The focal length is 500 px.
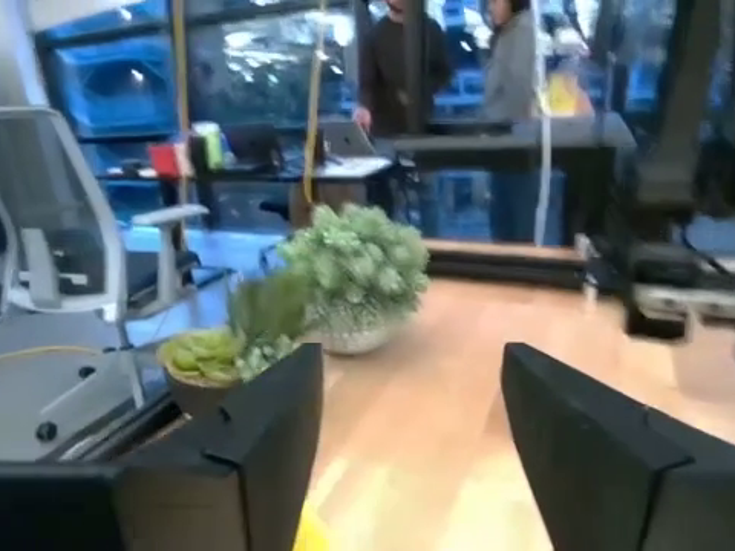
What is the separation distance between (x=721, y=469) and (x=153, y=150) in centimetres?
262.1

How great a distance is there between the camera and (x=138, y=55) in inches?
146.06

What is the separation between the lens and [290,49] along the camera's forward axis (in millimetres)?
3357

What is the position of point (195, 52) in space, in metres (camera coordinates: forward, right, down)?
(3.580, -1.254, -1.619)

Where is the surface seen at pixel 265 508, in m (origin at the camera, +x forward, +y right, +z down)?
(0.068, -0.014, 0.033)

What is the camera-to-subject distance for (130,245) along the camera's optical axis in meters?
1.839

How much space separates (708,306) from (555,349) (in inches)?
9.47

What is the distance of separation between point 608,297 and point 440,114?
2.197 ft

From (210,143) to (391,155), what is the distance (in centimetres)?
83.0

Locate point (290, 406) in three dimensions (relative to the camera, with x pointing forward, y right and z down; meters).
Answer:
(0.078, -0.012, 0.021)

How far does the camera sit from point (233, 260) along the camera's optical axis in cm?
350.0

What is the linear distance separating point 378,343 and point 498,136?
26.45 inches

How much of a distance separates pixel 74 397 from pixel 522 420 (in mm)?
2299

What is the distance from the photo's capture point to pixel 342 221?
0.475 m

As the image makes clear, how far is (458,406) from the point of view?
0.413 meters

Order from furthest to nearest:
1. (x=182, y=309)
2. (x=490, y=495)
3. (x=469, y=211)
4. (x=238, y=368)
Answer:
(x=469, y=211), (x=182, y=309), (x=238, y=368), (x=490, y=495)

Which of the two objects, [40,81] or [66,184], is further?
[40,81]

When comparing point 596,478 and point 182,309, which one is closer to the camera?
point 596,478

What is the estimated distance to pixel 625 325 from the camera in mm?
283

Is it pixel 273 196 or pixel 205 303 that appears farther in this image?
pixel 273 196

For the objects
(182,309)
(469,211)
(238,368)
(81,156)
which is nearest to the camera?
(238,368)

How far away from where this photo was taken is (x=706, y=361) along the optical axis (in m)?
0.455

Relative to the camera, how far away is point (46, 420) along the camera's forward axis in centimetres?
182.9
